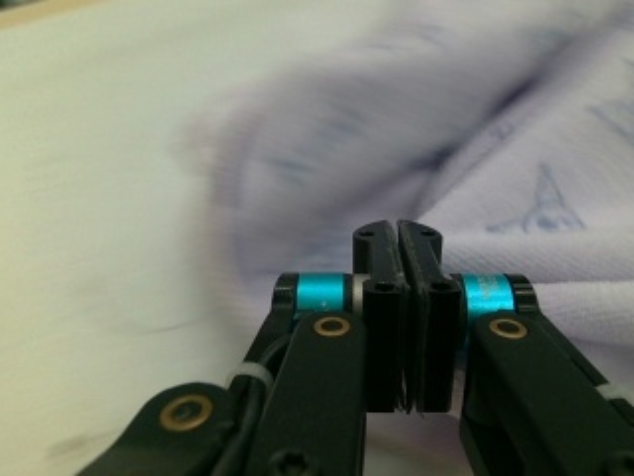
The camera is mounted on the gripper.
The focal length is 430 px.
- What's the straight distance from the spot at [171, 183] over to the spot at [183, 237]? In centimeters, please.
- That's roughly 2.9 centimeters.
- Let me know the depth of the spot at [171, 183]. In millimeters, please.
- 177 millimeters.
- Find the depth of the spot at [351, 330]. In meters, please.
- Around 0.070 meters.
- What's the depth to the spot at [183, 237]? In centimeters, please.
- Depth: 16.1 centimeters.
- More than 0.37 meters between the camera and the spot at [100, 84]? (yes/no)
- No
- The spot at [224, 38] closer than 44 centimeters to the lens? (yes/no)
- Yes
